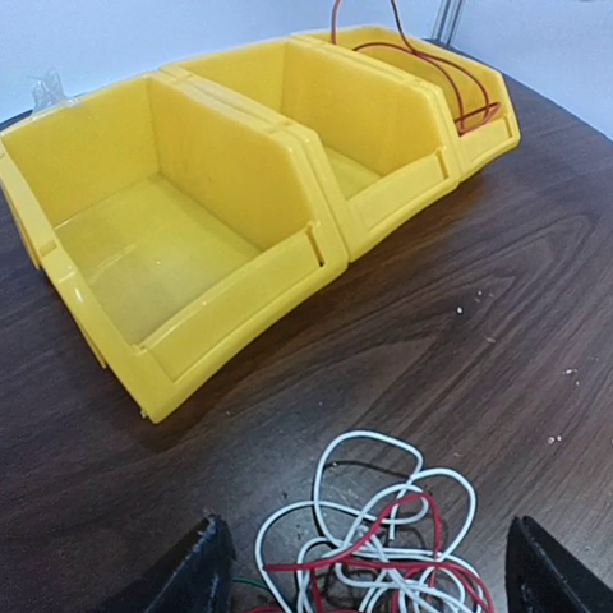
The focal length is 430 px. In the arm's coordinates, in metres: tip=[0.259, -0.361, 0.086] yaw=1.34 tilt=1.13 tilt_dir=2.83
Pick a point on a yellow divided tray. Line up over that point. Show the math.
Yellow divided tray: pixel (170, 211)
Going straight down, the gripper lands at: (336, 574)
Error right in the picture ≈ -0.117 m
Error up in the picture ≈ 0.194 m
Picture right, in the arm's axes = (cos(yaw), sin(yaw)) = (cos(1.34), sin(1.34)) = (0.229, 0.973)
Picture up, in the arm's axes = (-sin(yaw), cos(yaw)) = (-0.973, 0.229)
Move = error right × picture right + error up × picture up = -0.117 × (0.229, 0.973) + 0.194 × (-0.973, 0.229) = (-0.216, -0.069) m
Target = tip + move = (0.259, -0.361) + (-0.216, -0.069) = (0.043, -0.430) m
Length of the move = √((-0.216)² + (-0.069)²) = 0.227 m
Lined up to begin with (within 0.02 m)? 0.227 ≥ 0.02, so no
